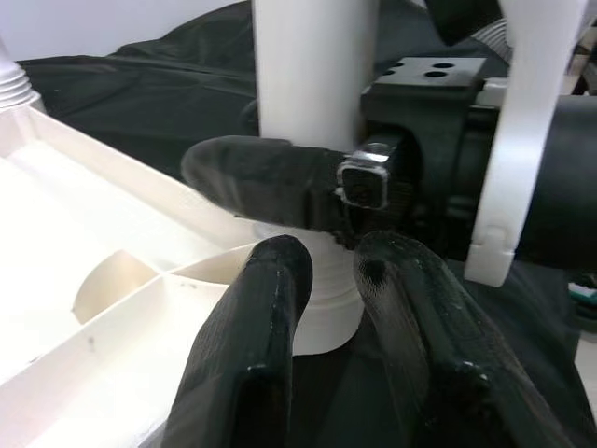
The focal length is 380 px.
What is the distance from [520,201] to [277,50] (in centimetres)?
7.7

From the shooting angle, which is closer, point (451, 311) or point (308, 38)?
point (451, 311)

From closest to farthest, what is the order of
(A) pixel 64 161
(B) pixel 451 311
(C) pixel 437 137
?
(B) pixel 451 311, (C) pixel 437 137, (A) pixel 64 161

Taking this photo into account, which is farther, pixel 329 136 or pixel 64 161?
pixel 64 161

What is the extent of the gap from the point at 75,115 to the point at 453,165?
351 mm

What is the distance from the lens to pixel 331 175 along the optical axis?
3.80 inches

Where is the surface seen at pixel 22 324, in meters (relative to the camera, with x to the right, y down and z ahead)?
(-0.122, 0.044, 0.164)

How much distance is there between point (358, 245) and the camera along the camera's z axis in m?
0.097

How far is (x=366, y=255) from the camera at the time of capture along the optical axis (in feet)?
0.293

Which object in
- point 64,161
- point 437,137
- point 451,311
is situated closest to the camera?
point 451,311

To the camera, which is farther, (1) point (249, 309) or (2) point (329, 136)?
(2) point (329, 136)

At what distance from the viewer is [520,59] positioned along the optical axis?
7.4 centimetres

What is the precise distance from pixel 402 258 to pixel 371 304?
19 millimetres

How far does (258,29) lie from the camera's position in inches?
4.51

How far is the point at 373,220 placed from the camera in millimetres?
99

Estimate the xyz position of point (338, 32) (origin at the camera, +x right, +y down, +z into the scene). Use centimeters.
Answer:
(1.0, -5.3, 10.5)

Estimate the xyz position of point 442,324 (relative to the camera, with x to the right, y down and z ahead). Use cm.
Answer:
(2.2, 1.6, 6.0)

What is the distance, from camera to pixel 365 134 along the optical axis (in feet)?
0.405

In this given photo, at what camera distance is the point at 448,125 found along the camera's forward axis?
0.090 meters

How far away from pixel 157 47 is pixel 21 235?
415 mm

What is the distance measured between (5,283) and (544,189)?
22.9 cm

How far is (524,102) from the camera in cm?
7.6

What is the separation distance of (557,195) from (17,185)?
11.63 inches
